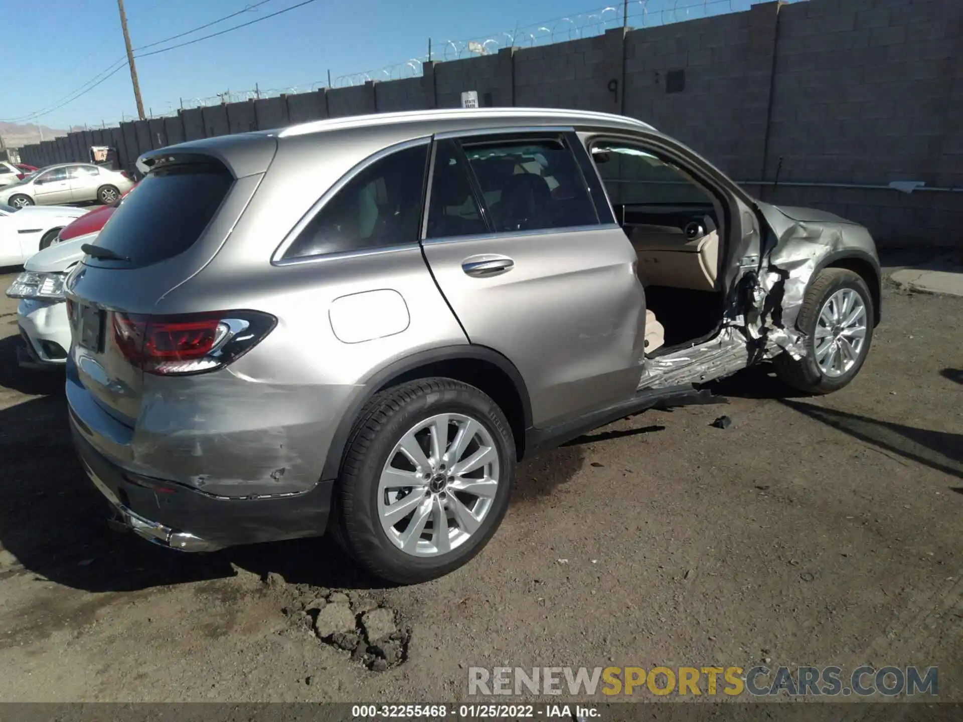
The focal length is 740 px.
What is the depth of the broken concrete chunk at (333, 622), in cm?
294.5
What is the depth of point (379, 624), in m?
2.918
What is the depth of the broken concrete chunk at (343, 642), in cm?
283.6
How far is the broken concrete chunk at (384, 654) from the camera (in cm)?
277.1
